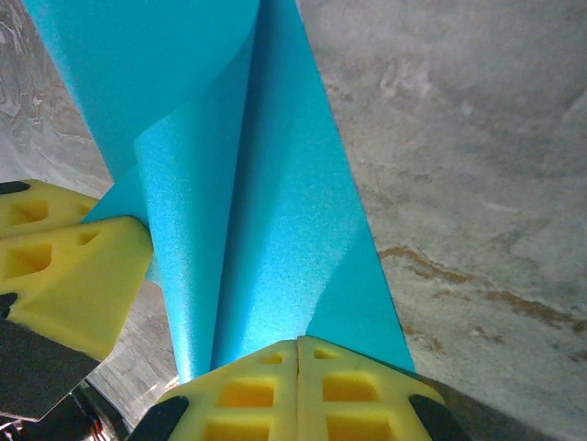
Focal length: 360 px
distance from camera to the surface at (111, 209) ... 0.106 m
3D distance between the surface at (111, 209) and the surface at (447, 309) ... 0.094 m
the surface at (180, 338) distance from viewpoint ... 0.117 m
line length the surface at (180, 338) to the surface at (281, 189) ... 0.071 m
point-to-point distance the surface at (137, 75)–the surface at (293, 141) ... 0.055 m
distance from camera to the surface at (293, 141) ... 0.067 m
